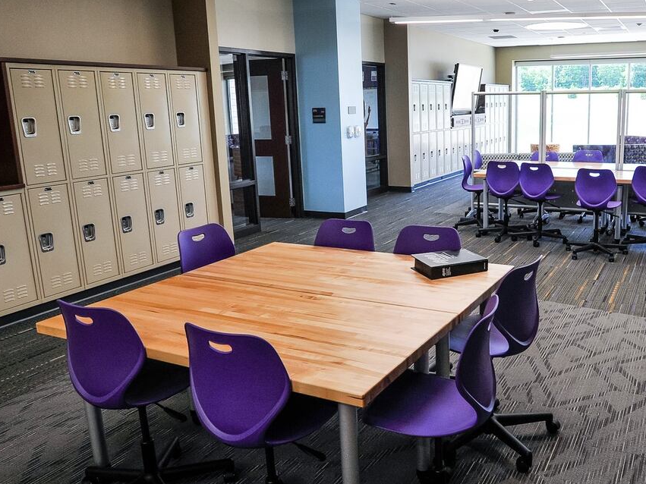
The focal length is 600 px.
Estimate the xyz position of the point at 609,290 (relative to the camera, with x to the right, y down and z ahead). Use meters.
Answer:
(2.43, 0.42, 4.80)

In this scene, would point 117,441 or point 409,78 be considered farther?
point 409,78

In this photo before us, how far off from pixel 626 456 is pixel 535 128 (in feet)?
45.3

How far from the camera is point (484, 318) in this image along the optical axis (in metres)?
1.97

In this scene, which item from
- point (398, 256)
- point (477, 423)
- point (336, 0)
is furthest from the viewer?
point (336, 0)

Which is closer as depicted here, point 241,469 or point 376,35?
point 241,469

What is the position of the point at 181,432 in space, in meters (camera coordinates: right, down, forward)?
(-0.69, 0.97, 3.27)

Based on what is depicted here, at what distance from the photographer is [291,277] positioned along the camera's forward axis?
3.09m

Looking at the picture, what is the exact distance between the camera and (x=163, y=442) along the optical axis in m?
3.19

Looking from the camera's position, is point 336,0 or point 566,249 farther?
point 336,0

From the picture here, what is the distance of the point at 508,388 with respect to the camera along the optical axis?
10.9ft

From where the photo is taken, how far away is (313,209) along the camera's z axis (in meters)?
8.63

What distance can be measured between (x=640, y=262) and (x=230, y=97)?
5.40 metres

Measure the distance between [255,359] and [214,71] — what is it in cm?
511

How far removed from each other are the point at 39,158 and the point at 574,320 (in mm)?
4208

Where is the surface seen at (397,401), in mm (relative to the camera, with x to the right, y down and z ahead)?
(288, 600, 2269)

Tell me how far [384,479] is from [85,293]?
367 centimetres

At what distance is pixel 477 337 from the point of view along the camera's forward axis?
1.97 m

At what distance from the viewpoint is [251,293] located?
2.86 m

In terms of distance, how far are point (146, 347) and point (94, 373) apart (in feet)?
0.91

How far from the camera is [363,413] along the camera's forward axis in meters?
2.24

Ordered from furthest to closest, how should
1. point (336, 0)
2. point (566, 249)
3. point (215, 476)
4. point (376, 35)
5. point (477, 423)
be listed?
point (376, 35), point (336, 0), point (566, 249), point (215, 476), point (477, 423)

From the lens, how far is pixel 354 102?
832 centimetres
